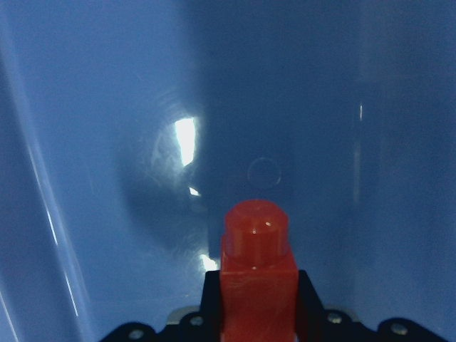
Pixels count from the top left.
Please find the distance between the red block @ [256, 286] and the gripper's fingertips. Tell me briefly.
The red block @ [256, 286] lies roughly 3.3 cm from the fingertips.

